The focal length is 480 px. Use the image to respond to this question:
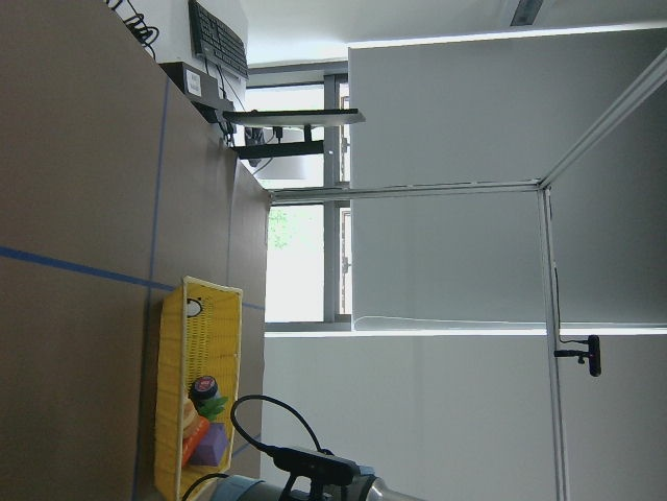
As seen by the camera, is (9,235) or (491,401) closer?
(9,235)

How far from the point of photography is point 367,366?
2656 mm

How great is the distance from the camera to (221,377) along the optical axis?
3.516 feet

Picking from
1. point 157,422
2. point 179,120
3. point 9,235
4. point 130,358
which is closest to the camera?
point 9,235

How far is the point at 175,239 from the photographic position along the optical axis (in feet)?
3.06

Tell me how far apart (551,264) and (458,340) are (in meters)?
1.18

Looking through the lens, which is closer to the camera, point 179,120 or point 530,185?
point 179,120

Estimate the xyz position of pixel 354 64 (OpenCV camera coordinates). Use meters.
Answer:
(0.134, -1.191, 3.062)

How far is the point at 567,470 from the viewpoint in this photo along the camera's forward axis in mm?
1425

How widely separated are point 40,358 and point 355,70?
2838mm

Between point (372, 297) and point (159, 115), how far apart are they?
2.14 m

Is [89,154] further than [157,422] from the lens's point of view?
No

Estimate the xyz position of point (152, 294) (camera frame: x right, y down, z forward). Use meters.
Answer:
(-0.315, 0.074, 0.842)

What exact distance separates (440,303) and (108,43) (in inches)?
94.77

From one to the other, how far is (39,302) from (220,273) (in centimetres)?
61.6

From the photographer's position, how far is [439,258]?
9.405 ft

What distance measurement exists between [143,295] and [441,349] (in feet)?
6.85

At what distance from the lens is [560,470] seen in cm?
141.9

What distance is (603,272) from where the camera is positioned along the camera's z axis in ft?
9.13

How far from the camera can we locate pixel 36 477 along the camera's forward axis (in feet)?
1.83

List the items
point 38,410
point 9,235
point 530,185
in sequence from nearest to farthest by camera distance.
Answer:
1. point 9,235
2. point 38,410
3. point 530,185

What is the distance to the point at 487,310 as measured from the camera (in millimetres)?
2809

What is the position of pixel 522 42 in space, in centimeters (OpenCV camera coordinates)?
(115.9, -128.8, 296.1)
